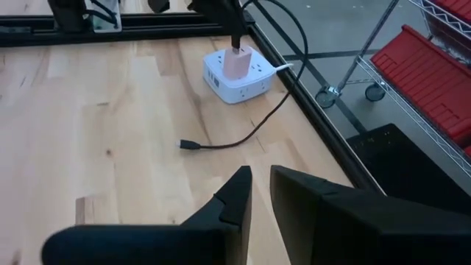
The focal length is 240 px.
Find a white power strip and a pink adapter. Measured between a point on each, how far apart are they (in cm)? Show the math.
White power strip: at (239, 81), depth: about 39.4 cm
Pink adapter: at (236, 63), depth: about 37.6 cm
Difference across the image: about 2.4 cm
Depth difference = 39.4 - 37.6 = 1.8 cm
Distance = sqrt(difference across the image^2 + depth difference^2) = sqrt(2.4^2 + 1.8^2) = 3.0 cm
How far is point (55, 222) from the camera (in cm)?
26.1
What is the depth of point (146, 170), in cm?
31.6
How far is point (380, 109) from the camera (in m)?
1.65
